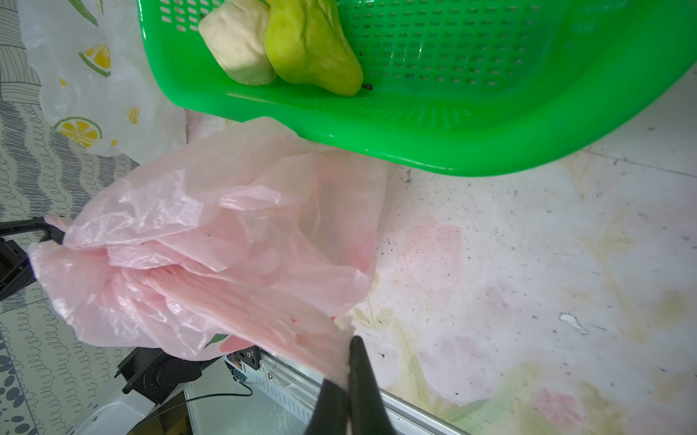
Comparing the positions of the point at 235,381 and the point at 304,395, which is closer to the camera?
the point at 304,395

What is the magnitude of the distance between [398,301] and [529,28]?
0.23 metres

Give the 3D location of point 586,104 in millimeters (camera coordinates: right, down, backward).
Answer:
(82, -34, -82)

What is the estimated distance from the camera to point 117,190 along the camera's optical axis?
11.7cm

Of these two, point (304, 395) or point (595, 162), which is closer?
point (595, 162)

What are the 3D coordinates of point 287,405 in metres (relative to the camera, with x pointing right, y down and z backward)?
(-0.097, 0.301, -0.409)

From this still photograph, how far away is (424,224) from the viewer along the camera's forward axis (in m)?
0.22

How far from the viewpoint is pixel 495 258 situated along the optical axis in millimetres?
192

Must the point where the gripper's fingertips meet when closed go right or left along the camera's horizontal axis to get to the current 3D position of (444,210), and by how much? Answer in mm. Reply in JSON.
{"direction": "right", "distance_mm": 84}

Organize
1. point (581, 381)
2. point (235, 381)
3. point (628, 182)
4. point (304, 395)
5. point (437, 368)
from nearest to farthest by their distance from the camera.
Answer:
1. point (628, 182)
2. point (581, 381)
3. point (437, 368)
4. point (304, 395)
5. point (235, 381)

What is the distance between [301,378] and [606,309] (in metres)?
0.37

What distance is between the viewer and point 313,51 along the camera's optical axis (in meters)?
0.19

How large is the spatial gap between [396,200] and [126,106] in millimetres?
482

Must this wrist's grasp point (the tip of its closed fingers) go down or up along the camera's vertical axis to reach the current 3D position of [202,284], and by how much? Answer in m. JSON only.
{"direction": "up", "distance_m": 0.022}

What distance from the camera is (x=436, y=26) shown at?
17.9cm

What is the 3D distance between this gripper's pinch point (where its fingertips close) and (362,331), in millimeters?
209

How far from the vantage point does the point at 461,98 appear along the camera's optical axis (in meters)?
0.18

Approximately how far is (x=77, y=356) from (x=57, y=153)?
40.7cm

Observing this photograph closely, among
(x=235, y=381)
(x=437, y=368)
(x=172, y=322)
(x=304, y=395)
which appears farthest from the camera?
(x=235, y=381)

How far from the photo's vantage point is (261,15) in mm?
218

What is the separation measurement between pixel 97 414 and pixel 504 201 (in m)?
0.55

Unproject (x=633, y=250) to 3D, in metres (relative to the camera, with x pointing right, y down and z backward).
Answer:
(0.176, 0.022, -0.149)

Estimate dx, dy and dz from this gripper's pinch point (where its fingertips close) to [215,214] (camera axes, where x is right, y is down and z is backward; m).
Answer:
(-0.059, -0.050, -0.014)

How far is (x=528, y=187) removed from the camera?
17.1 cm

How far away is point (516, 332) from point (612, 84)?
181 millimetres

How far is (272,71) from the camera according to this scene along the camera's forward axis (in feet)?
0.79

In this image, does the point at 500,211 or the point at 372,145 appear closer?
the point at 372,145
